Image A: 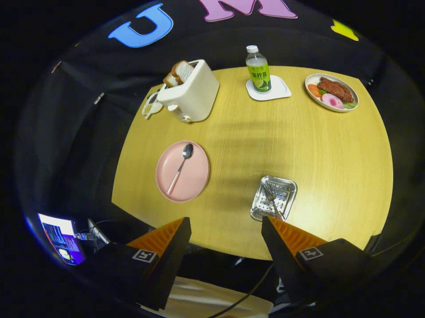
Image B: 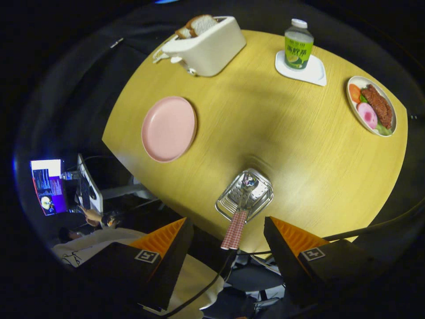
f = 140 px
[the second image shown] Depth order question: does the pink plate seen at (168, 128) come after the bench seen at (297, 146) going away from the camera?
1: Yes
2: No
1
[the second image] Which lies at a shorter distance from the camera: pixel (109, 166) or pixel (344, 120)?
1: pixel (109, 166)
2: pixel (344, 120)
2
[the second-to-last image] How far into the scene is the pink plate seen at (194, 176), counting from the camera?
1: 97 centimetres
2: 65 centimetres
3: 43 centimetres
3
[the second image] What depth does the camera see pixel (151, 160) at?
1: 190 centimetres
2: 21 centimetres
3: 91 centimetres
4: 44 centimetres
4
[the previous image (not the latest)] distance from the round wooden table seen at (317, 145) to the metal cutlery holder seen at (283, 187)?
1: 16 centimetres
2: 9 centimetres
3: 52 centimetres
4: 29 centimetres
1
